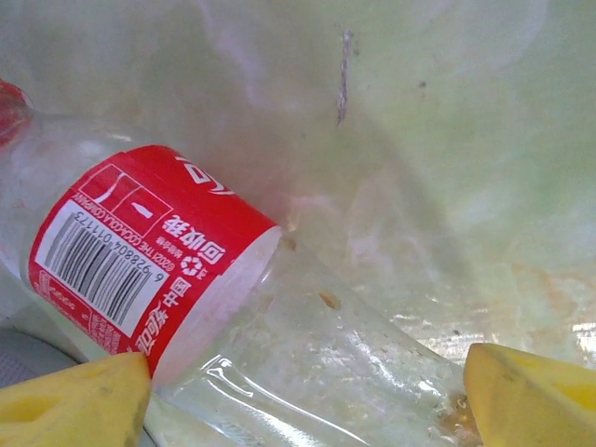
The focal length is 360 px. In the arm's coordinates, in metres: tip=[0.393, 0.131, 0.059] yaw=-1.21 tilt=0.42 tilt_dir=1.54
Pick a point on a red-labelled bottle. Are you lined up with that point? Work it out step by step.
Red-labelled bottle: at (159, 252)
Where the gripper would land: (353, 289)
Gap right in the image ≈ -0.046 m
Gap up in the image ≈ 0.026 m
Image right, in the arm's axes = (cos(yaw), sin(yaw)) = (cos(-1.21), sin(-1.21)) = (0.353, -0.936)
Image up, in the arm's axes = (-sin(yaw), cos(yaw)) = (0.936, 0.353)
Move = gap right × image right + gap up × image up = -0.046 × (0.353, -0.936) + 0.026 × (0.936, 0.353) = (0.008, 0.052) m
Target = tip + move = (0.393, 0.131) + (0.008, 0.052) = (0.401, 0.183) m
Distance to move = √(0.008² + 0.052²) = 0.053 m
Lined up (within 0.02 m)? 0.053 ≥ 0.02, so no
